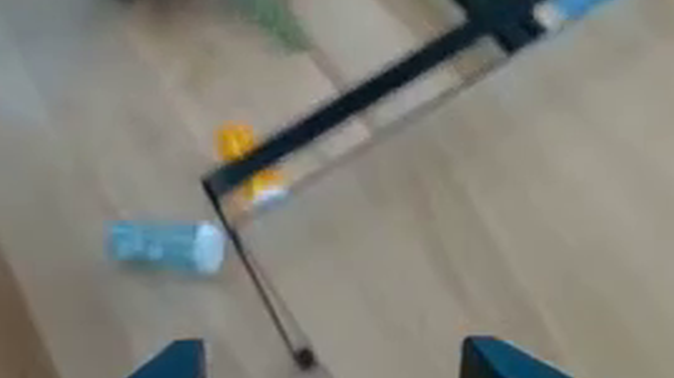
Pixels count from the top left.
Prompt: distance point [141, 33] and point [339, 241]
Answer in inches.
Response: Roughly 12.5 inches in a straight line.

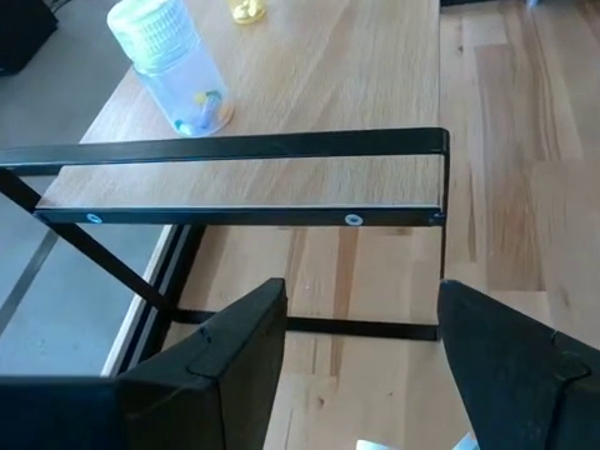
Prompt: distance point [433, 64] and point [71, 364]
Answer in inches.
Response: Roughly 59.5 inches in a straight line.

